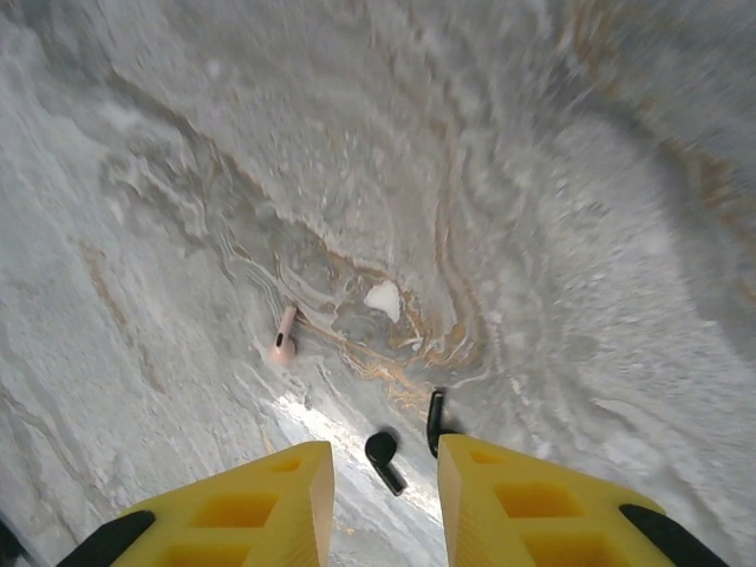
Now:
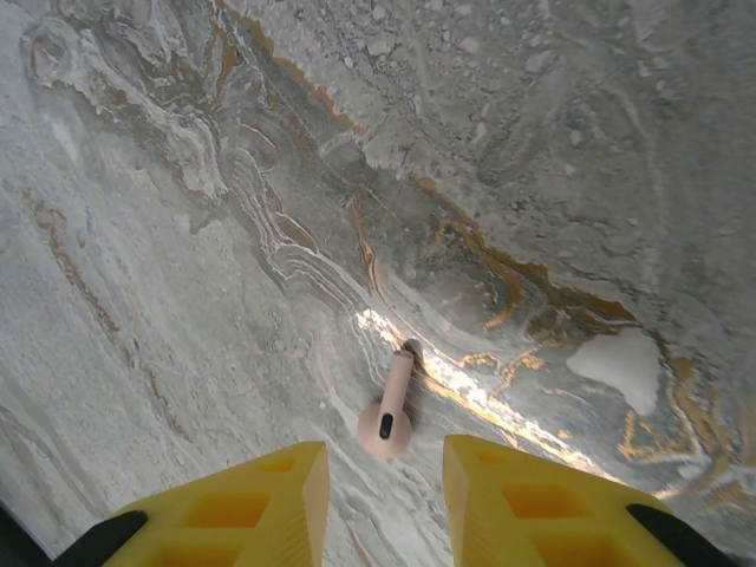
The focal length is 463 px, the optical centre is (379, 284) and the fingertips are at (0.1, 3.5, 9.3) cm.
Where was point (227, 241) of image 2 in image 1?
[205, 260]
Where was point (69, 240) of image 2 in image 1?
[105, 268]
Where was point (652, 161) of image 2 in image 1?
[386, 209]
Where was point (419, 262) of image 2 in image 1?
[300, 261]
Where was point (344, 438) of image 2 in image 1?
[260, 367]
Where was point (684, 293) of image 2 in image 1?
[403, 262]
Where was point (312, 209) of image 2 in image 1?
[250, 239]
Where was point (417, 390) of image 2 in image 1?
[298, 328]
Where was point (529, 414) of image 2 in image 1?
[350, 331]
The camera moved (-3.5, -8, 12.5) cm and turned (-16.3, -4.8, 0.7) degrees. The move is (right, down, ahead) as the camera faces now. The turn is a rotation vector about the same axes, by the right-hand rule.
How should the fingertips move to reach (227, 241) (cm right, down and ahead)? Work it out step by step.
Same point in image 1: (205, 260)
Lens distortion: small
Without the rotation = (205, 260) rotated by (16.3, 4.8, -0.7) degrees = (239, 127)
Shift in y = 127 - 241 = -114 px
Pixels from centre = 127 - 284 = -157 px
Depth = (focal length * move down - pixels from centre * move ahead) / shift = (463 * (-8) - (-157) * 12.5) / (-114) = (-3704 - (-1962.5)) / (-114) = -1741.5 / (-114) = 15.3 cm
Right of the camera = (x - centre x) * depth / focal length = (227 - 379) * 15.3 / 463 = -5.0 cm
Down from the camera = (y - centre y) * depth / focal length = (241 - 284) * 15.3 / 463 = -1.4 cm
From the fingertips = (right, down, depth) - fingertips = (-5.0, -1.4, 15.3) - (0.1, 3.5, 9.3) = (-5.1, -4.9, 6.0) cm
Between the fingers? no
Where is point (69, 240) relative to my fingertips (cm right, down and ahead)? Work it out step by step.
Same point in image 1: (105, 268)
Lens distortion: small
Without the rotation = (105, 268) rotated by (16.3, 4.8, -0.7) degrees = (142, 138)
Shift in y = 138 - 240 = -102 px
Pixels from centre = 138 - 284 = -146 px
Depth = (focal length * move down - pixels from centre * move ahead) / shift = (463 * (-8) - (-146) * 12.5) / (-102) = (-3704 - (-1825)) / (-102) = -1879 / (-102) = 18.4 cm
Right of the camera ~ -12.5 cm
Down from the camera ~ -1.8 cm
From the fingertips = (right, down, depth) - fingertips = (-12.5, -1.8, 18.4) - (0.1, 3.5, 9.3) = (-12.6, -5.3, 9.1) cm
Between the fingers? no
